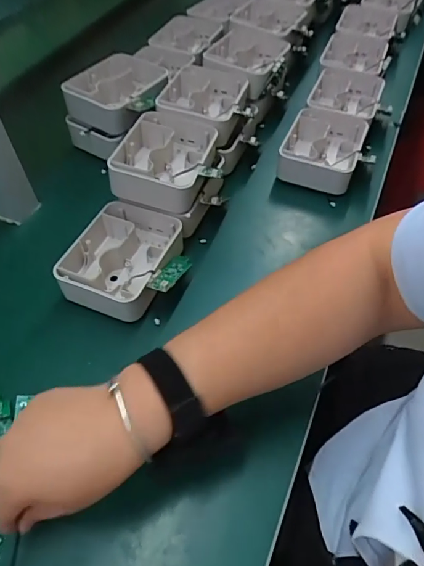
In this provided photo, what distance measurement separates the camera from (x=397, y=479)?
0.858ft

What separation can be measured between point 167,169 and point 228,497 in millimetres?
362

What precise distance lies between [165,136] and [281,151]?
0.15 metres

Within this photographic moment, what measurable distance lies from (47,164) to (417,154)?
3.688 feet

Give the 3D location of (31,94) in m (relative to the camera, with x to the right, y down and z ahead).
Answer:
(-0.523, -0.546, 1.244)

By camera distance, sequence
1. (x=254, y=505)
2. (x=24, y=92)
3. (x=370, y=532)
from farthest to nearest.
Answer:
(x=24, y=92) → (x=254, y=505) → (x=370, y=532)

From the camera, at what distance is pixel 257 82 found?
59.4cm

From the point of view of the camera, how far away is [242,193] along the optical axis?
0.56 meters

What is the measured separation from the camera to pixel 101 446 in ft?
0.91

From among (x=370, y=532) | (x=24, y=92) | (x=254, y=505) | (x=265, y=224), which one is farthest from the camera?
(x=24, y=92)

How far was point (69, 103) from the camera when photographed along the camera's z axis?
1.889ft

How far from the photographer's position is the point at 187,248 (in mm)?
512

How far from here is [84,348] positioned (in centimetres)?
48.8

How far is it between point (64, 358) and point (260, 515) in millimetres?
266

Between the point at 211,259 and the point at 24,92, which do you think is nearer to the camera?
the point at 211,259

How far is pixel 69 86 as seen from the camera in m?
0.56

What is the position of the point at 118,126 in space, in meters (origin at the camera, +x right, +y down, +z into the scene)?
(-0.122, -0.205, 0.564)

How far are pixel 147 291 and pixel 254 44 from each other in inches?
18.43

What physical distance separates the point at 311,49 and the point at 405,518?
716 mm

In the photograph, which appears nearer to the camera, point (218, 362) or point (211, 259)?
point (218, 362)

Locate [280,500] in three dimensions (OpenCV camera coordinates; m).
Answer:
(0.062, 0.199, 0.395)

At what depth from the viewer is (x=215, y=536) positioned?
0.39 metres
